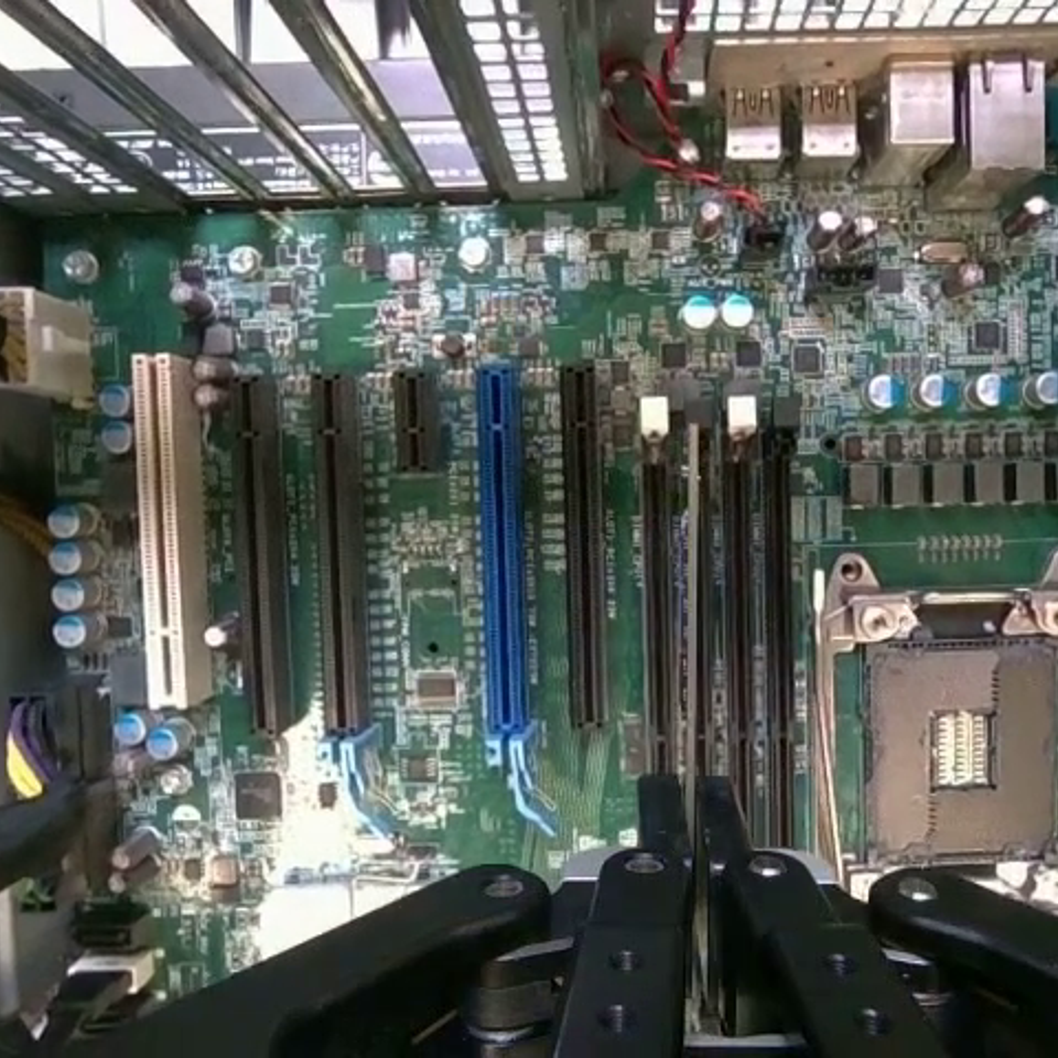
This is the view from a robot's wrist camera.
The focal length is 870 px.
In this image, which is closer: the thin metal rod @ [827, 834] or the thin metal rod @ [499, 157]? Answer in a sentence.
Of the two, the thin metal rod @ [827, 834] and the thin metal rod @ [499, 157], the one nearest the camera is the thin metal rod @ [499, 157].

